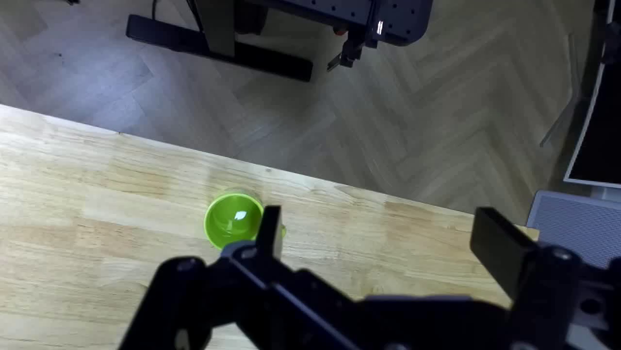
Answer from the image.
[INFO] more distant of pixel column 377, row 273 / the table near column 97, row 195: pixel column 377, row 273
